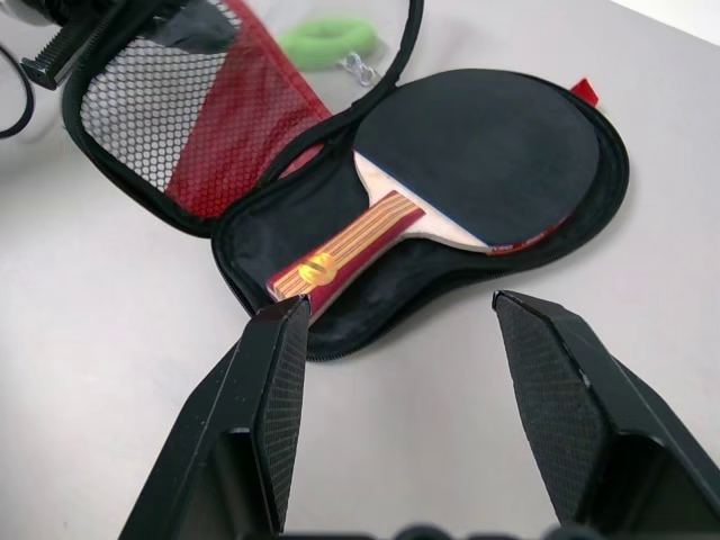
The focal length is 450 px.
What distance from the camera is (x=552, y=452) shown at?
77 mm

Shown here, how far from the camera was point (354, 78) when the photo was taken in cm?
34.8

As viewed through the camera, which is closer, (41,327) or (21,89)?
(41,327)

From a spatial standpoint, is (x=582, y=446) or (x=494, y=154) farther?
(x=494, y=154)

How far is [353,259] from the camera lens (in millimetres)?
241

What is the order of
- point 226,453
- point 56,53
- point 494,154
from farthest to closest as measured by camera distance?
point 494,154 > point 56,53 > point 226,453

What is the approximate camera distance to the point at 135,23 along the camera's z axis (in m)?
0.207

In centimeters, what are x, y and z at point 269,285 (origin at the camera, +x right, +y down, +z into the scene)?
(-4.4, 0.8, 23.1)

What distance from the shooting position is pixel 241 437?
0.201ft

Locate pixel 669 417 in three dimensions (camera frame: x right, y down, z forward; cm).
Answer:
(4.6, 2.1, 6.4)

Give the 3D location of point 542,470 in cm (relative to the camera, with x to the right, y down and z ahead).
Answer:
(3.5, 3.7, 8.2)

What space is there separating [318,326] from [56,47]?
18.1 cm

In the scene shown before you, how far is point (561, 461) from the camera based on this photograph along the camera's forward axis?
73 millimetres

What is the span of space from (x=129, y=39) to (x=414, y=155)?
171 millimetres

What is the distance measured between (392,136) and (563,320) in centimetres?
24.1

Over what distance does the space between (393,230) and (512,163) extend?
101 mm

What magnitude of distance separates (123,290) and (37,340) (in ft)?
0.159

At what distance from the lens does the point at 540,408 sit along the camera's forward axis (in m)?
0.082

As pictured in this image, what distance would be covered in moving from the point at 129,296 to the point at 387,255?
0.146 meters

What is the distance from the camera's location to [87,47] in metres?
0.203

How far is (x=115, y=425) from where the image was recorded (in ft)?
0.695

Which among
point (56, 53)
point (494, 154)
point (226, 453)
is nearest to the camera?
point (226, 453)

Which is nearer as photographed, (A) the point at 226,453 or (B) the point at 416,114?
(A) the point at 226,453
